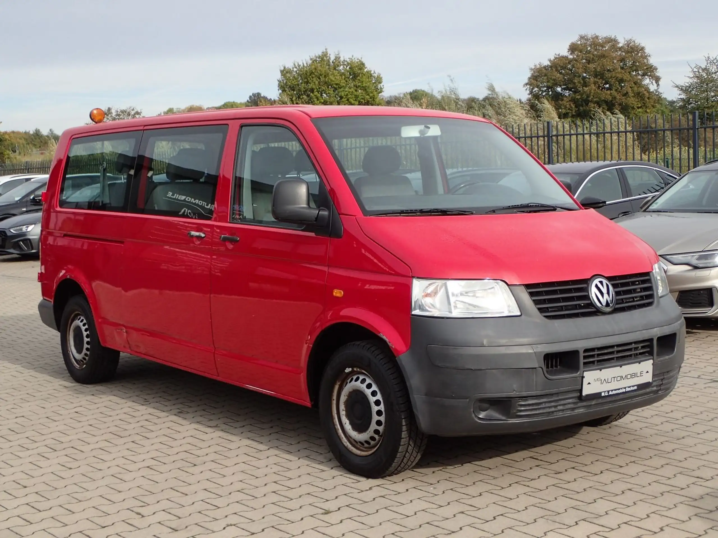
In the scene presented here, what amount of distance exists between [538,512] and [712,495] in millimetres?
893

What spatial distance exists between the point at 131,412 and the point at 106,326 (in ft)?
2.57

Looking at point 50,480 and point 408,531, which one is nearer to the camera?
point 408,531

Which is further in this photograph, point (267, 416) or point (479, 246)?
point (267, 416)

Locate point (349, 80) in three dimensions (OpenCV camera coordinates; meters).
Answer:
(-0.67, -13.45, 65.38)

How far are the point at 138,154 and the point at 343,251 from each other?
8.48ft

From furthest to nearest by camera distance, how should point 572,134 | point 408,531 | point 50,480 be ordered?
1. point 572,134
2. point 50,480
3. point 408,531

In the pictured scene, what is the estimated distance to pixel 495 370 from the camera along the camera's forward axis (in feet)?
14.4

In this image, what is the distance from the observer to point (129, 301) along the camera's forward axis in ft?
22.0

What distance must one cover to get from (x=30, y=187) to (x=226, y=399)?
15580mm

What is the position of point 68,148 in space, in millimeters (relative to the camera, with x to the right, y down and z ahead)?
(-2478, -1031, 7828)

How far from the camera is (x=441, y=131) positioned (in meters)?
5.89

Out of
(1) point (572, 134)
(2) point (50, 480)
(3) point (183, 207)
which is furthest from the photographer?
(1) point (572, 134)

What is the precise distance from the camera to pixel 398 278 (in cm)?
457

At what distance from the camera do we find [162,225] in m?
6.27

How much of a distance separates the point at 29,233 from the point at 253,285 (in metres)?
14.9

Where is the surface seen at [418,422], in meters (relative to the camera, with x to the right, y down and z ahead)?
(0.29, 0.76, 4.54)

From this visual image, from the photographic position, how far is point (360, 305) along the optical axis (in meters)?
4.75

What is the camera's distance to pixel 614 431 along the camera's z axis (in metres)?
5.66

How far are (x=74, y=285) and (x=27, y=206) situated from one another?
13.5 m

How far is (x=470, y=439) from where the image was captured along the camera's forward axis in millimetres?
5594

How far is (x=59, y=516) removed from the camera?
14.9 ft
